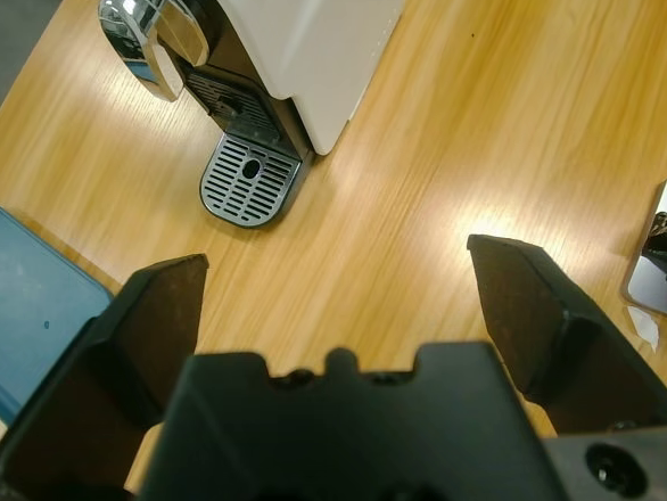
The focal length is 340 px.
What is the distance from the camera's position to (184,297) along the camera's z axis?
0.342 feet

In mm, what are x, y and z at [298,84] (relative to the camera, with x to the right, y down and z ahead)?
(-23, -109, 233)

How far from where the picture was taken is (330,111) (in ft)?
0.959

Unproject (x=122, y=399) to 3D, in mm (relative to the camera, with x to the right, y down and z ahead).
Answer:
(-49, 35, 77)

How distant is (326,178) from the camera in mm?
330

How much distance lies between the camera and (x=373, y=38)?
12.19 inches

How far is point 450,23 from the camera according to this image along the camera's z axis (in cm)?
34.2

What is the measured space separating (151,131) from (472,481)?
42.7 cm

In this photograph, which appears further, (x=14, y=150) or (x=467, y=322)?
(x=14, y=150)

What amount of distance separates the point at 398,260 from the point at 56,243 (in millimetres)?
362

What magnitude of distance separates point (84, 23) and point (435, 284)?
515mm

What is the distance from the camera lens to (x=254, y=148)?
0.320 metres

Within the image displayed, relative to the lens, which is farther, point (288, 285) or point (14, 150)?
point (14, 150)

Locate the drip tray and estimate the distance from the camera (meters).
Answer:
[249,182], 0.314 meters

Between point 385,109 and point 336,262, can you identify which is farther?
point 385,109

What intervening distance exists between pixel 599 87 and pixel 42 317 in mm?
580

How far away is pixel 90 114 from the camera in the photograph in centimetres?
39.5

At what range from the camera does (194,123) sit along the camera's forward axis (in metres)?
0.369
